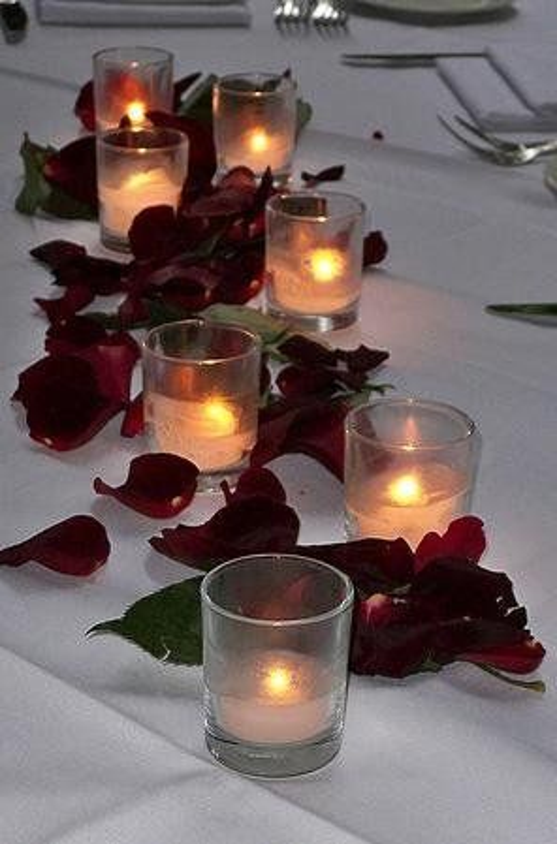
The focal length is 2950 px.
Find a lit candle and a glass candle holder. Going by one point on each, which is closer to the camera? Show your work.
Lit candle: at (407, 502), depth ≈ 115.9 cm
Glass candle holder: at (275, 662), depth ≈ 99.8 cm
Compare the depths: 99.8 < 115.9
Answer: glass candle holder
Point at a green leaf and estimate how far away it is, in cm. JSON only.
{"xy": [164, 625], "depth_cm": 106.6}
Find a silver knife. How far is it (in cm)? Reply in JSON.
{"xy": [403, 59], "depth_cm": 189.6}
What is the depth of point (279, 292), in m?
1.436
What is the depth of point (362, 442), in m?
1.159
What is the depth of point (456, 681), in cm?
106.6
